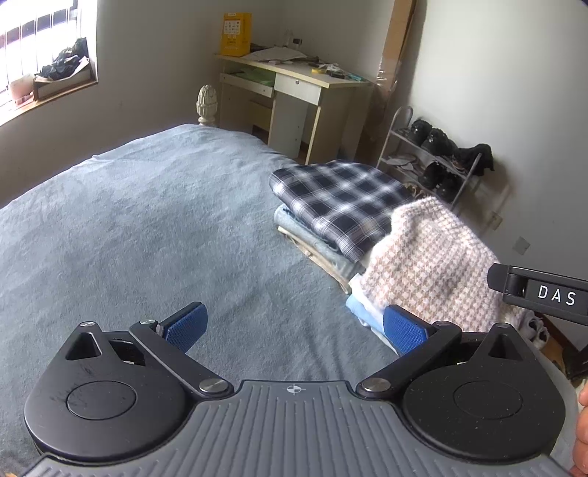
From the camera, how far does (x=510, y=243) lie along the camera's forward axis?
3.793 ft

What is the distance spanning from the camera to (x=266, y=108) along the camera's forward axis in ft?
5.517

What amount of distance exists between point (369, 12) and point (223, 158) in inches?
47.68

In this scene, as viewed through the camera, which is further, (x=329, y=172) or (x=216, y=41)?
(x=216, y=41)

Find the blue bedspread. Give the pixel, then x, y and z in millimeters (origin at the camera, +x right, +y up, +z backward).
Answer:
(147, 220), at (-326, 42, -533)

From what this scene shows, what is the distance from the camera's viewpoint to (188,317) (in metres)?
0.114

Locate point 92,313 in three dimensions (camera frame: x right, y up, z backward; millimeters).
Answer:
(-351, -127, -360)

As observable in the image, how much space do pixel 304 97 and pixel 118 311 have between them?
1143 millimetres

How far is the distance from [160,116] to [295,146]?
867 millimetres

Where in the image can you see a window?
[33,48]

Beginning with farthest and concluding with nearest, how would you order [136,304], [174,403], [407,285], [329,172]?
[329,172]
[136,304]
[407,285]
[174,403]

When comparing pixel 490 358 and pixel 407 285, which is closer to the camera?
pixel 490 358

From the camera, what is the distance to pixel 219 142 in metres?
0.828

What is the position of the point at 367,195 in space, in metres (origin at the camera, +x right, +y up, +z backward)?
(0.134, 0.083, -0.494)

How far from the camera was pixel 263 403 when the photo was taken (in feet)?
0.177

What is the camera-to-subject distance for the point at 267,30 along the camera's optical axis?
4.526 ft

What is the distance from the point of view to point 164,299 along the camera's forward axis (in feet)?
1.365

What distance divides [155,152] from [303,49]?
125.2 cm

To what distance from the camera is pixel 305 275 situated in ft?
1.644
